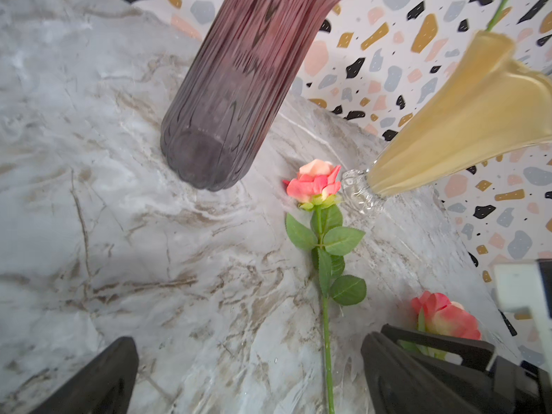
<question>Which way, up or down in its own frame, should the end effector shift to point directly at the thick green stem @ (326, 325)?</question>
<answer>Go down.</answer>
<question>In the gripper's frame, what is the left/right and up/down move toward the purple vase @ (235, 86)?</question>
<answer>Shift 0.4 in to the left and 3.4 in up.</answer>
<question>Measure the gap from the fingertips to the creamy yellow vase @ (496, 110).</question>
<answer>13.2 in away.</answer>
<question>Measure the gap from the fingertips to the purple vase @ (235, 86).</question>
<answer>6.5 in away.</answer>
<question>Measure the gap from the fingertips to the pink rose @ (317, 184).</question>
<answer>9.6 in away.</answer>
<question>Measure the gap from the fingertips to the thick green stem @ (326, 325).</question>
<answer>7.4 in away.</answer>
